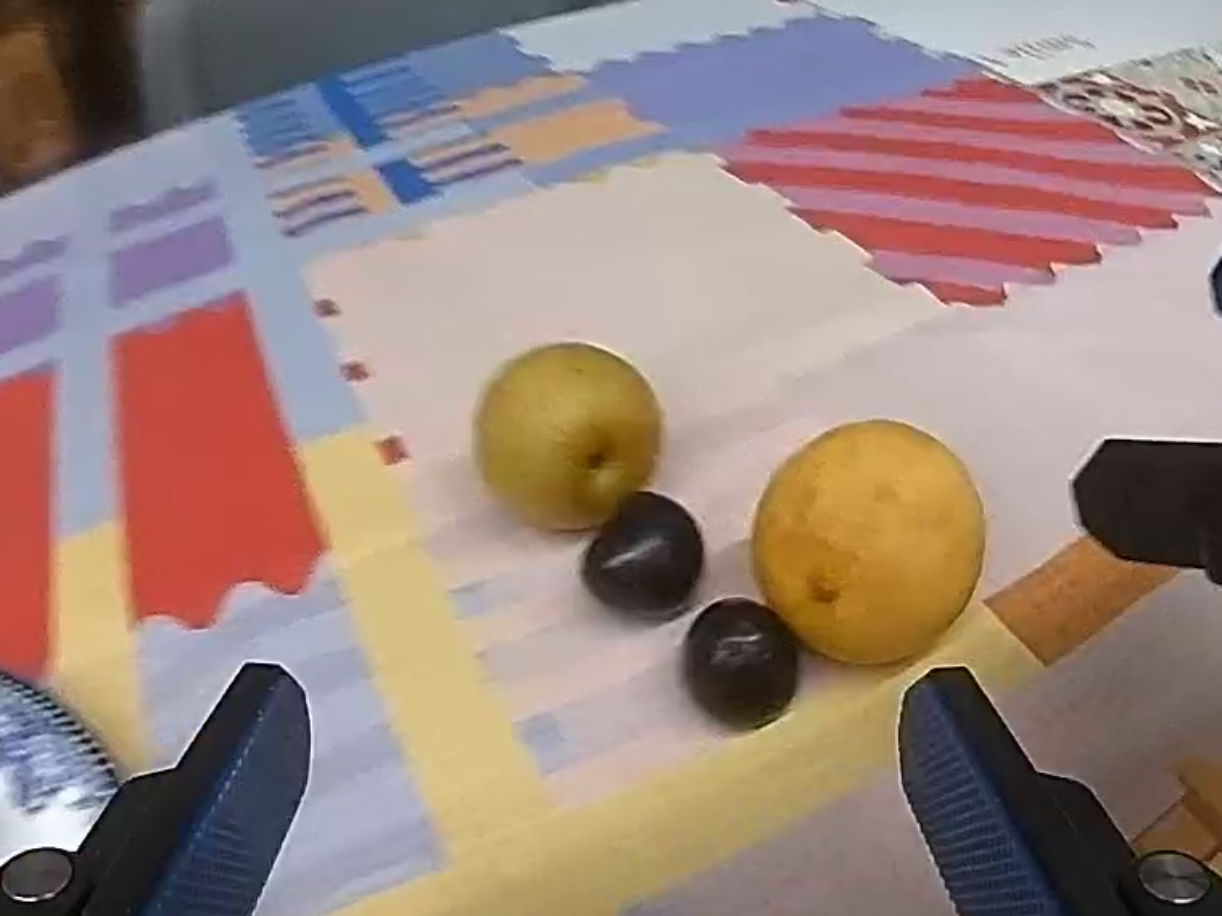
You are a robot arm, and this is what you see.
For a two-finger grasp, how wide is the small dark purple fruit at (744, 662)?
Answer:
Around 24 mm, I'd say.
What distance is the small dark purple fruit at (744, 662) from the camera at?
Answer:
196 mm or so.
